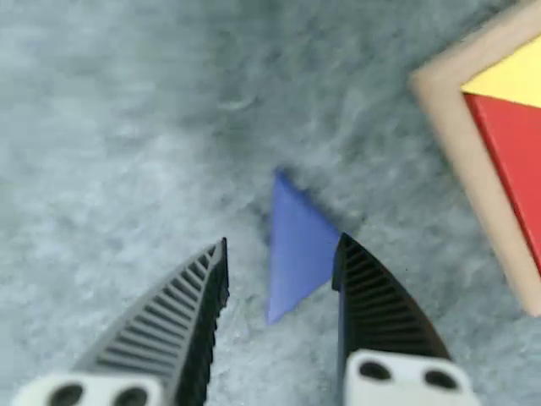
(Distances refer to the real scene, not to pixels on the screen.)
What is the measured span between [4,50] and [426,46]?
0.451 feet

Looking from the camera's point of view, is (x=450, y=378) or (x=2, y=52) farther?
(x=2, y=52)

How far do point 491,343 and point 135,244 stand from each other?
0.17 meters

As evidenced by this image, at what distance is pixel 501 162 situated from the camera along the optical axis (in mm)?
134

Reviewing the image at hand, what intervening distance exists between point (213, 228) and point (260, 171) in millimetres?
31

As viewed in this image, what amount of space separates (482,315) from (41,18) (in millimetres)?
211

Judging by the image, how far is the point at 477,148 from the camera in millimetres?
132

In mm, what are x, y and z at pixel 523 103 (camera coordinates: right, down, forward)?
(84, -33, 125)

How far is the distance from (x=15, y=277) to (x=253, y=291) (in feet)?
0.33

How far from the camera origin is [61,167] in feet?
0.46

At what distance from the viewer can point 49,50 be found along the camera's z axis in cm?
12.3

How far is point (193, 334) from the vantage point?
87 mm

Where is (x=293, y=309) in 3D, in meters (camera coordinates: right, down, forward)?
(0.011, 0.048, 0.172)

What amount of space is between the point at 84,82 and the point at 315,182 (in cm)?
8.7

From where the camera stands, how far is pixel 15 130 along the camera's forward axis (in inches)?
5.28

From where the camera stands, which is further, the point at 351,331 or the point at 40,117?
the point at 40,117

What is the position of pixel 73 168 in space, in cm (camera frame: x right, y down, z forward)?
(-7.2, -1.3, 14.1)

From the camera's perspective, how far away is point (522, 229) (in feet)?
0.49

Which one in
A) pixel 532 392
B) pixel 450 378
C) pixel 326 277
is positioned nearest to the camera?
pixel 450 378

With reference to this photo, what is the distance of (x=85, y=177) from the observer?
0.14m

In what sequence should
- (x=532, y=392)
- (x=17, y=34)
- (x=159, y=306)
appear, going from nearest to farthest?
(x=159, y=306) < (x=17, y=34) < (x=532, y=392)

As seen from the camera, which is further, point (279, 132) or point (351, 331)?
point (279, 132)

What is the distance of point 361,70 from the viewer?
129mm
